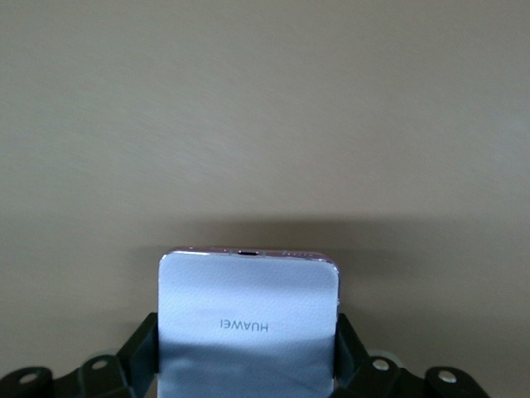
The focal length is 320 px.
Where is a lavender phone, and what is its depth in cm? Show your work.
Position in the image: (247, 317)
Edge pixels: (158, 322), (335, 322)
Size in pixels = 335 - 158 = 177 px
True size ≈ 7.2 cm
Depth = focal length · true size / size in pixels = 320 · 7.2 / 177 = 13.0 cm
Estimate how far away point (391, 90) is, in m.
0.162
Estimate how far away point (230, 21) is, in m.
0.159
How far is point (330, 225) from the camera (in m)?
0.166
